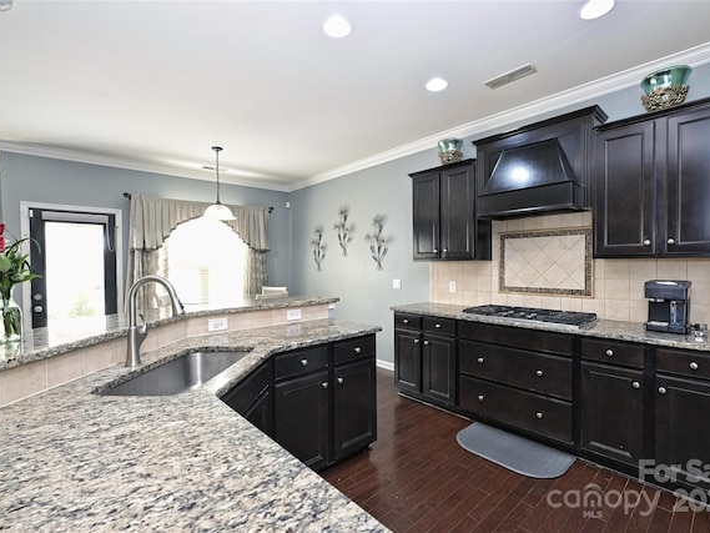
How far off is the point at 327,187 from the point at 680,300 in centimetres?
452

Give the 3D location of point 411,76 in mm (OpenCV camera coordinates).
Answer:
(431, -1440, 2728)

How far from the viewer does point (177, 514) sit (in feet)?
2.31

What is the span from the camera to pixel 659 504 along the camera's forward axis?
201 centimetres

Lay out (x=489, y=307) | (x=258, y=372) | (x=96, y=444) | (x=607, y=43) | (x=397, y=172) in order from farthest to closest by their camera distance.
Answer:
(x=397, y=172)
(x=489, y=307)
(x=607, y=43)
(x=258, y=372)
(x=96, y=444)

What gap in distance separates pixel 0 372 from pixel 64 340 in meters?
0.29

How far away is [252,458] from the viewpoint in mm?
906

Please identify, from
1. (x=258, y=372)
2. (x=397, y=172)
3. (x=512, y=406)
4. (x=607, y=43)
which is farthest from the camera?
(x=397, y=172)

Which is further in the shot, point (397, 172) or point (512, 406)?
point (397, 172)

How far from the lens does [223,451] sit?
95cm

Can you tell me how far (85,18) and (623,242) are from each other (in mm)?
3636

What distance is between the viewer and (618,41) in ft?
7.50

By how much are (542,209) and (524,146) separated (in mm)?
570

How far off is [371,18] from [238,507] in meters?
2.37

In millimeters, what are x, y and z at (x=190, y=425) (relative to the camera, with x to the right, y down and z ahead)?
(-498, 482, 1117)

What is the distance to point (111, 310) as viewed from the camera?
4895 mm

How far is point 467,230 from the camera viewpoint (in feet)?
11.2

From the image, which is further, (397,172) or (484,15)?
(397,172)

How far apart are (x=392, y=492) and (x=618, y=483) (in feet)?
4.67

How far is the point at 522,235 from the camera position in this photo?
3.33m

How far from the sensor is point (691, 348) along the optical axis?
198cm

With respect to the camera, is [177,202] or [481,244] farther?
[177,202]

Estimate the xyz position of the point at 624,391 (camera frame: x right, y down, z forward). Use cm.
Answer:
(172, 80, 224)
